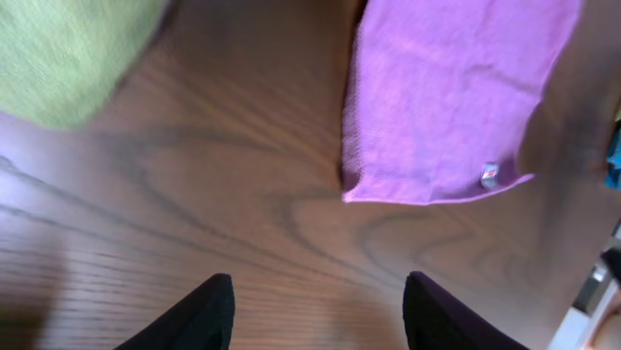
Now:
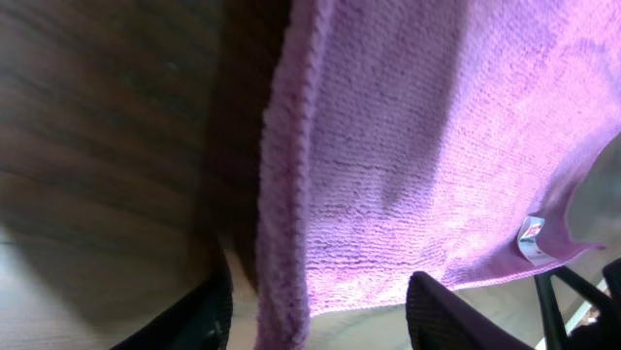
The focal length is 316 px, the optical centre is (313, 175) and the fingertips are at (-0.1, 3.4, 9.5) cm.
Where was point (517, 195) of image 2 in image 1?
[470, 149]
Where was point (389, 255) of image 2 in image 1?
[396, 171]
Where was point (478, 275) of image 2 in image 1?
[455, 197]
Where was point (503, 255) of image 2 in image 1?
[471, 188]
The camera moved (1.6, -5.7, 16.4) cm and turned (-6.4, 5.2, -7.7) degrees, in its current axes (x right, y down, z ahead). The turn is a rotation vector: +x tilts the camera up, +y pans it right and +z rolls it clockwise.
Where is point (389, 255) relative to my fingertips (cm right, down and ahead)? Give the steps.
In image 1: (396, 171)
Lens distortion: small
Corrected for the turn = (396, 171) rotated by (6.4, -5.2, 7.7) degrees = (369, 145)
Shift in y = 145 − 255 = -110 px
Pixels from centre = 145 − 175 = -30 px
Depth = (focal length × move down − pixels from centre × move ahead) / shift = (316 × (-5.7) − (-30) × 16.4) / (-110) = (-1801.2 − (-492)) / (-110) = -1309.2 / (-110) = 11.9 cm
Right of the camera = (x − centre x) × depth / focal length = (389 − 313) × 11.9 / 316 = 2.9 cm
Down from the camera = (y − centre y) × depth / focal length = (255 − 175) × 11.9 / 316 = 3.0 cm
Offset = (right, down, depth) − fingertips = (2.9, 3.0, 11.9) − (-0.1, 3.4, 9.5) = (3.0, -0.4, 2.4) cm
Between the fingers? no
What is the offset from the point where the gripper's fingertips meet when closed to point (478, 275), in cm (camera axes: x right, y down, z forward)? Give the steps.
In image 1: (455, 197)
Lens distortion: small
Corrected for the turn = (455, 197) rotated by (6.4, -5.2, 7.7) degrees = (420, 178)
Shift in y = 178 − 275 = -97 px
Pixels from centre = 178 − 175 = 3 px
Depth = (focal length × move down − pixels from centre × move ahead) / shift = (316 × (-5.7) − 3 × 16.4) / (-97) = (-1801.2 − 49.2) / (-97) = -1850.4 / (-97) = 19.1 cm
Right of the camera = (x − centre x) × depth / focal length = (478 − 313) × 19.1 / 316 = 10.0 cm
Down from the camera = (y − centre y) × depth / focal length = (275 − 175) × 19.1 / 316 = 6.0 cm
Offset = (right, down, depth) − fingertips = (10.0, 6.0, 19.1) − (-0.1, 3.4, 9.5) = (10.1, 2.6, 9.6) cm
Between the fingers? no
